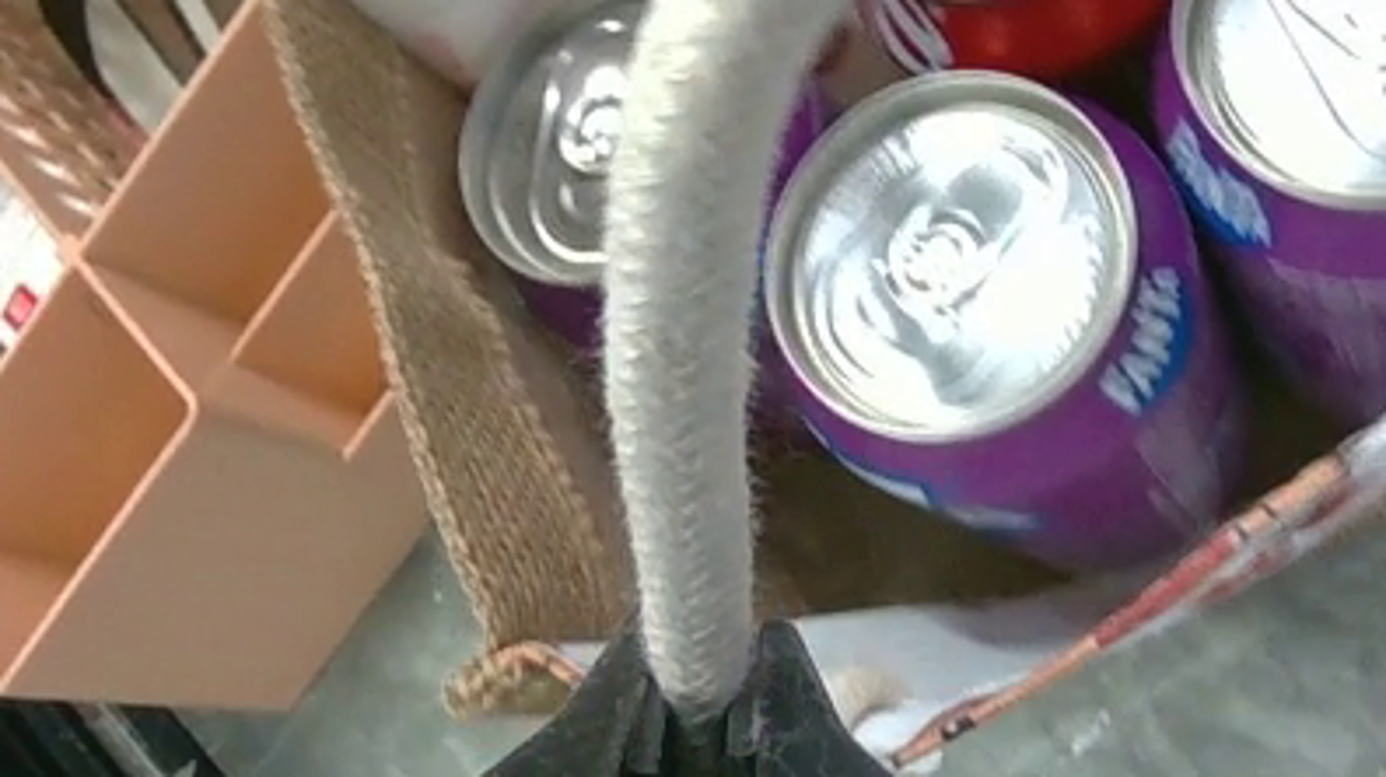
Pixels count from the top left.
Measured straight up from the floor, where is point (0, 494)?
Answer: 0.071 m
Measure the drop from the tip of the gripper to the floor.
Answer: 0.156 m
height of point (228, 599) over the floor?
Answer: 0.046 m
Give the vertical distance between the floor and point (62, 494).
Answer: 0.058 m
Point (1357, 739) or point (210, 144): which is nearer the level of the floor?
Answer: Point (1357, 739)
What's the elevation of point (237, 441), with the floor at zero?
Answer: 0.073 m
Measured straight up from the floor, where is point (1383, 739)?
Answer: 0.000 m
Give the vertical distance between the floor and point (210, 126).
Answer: 0.080 m
